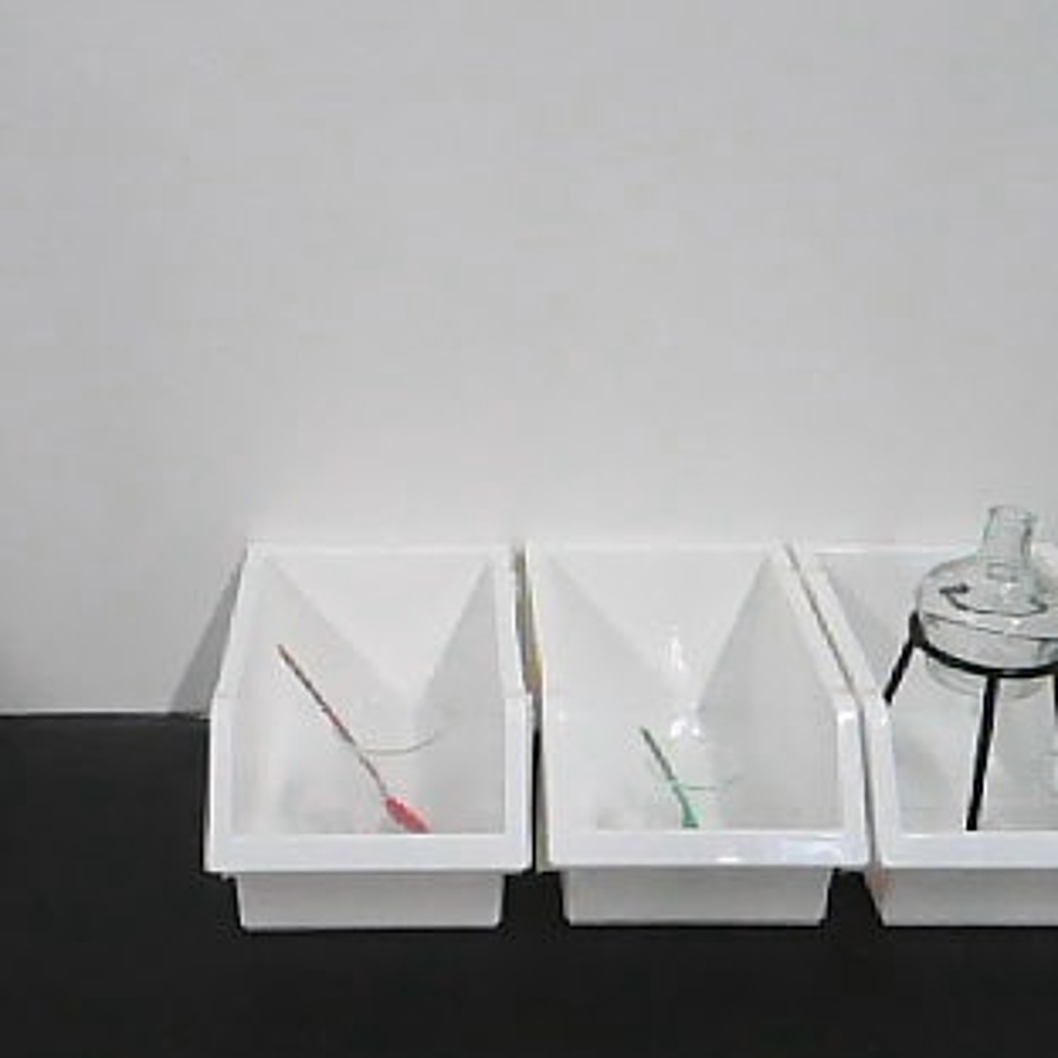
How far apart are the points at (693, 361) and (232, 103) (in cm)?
28.8
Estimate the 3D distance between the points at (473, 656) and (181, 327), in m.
0.256
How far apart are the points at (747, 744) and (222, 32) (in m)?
0.496
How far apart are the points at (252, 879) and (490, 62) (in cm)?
43.3
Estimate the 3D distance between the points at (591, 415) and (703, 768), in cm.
21.0
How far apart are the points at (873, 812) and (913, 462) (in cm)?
24.6
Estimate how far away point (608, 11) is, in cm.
85.9
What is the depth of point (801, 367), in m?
0.936
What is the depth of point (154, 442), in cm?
95.0
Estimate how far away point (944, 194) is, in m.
0.905
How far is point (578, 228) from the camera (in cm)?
90.4
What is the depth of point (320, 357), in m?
0.934
